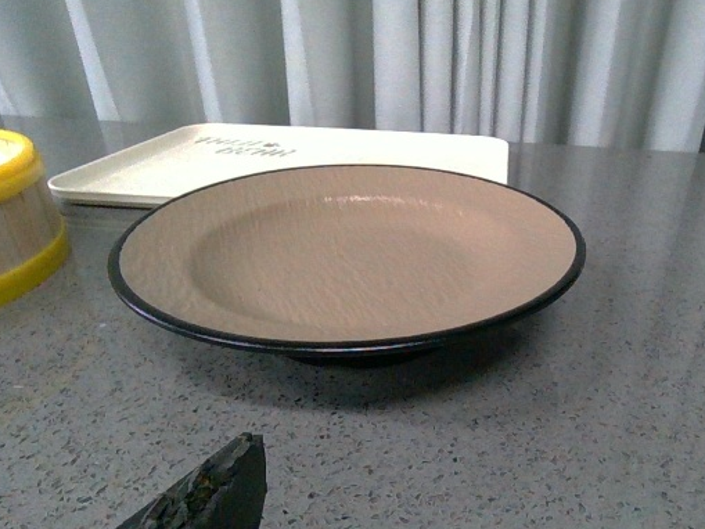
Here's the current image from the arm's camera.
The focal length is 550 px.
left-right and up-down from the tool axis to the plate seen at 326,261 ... Left by 7 centimeters, down by 5 centimeters
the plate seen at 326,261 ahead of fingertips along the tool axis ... 21 centimeters
